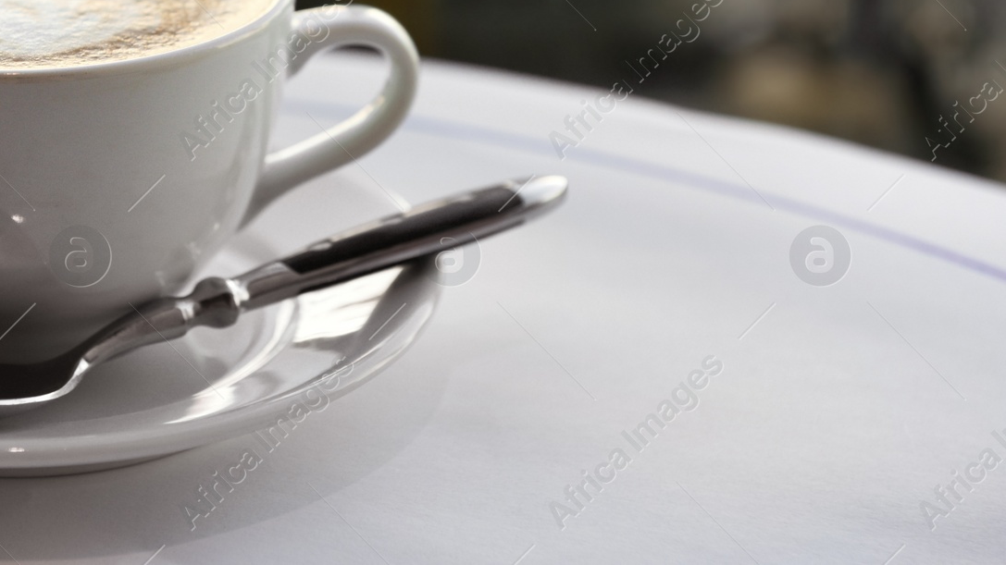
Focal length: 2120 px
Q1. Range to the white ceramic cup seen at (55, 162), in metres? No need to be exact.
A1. 0.36 metres, roughly.

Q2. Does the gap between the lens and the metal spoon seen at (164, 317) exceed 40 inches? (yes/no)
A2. no

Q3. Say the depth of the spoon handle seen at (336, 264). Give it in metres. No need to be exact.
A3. Roughly 0.38 metres.

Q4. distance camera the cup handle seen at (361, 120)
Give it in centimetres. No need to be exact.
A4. Depth: 42 centimetres.

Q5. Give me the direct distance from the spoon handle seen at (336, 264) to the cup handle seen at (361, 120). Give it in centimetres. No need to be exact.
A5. Just about 4 centimetres.

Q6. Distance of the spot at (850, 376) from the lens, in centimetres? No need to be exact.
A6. It's about 37 centimetres away.

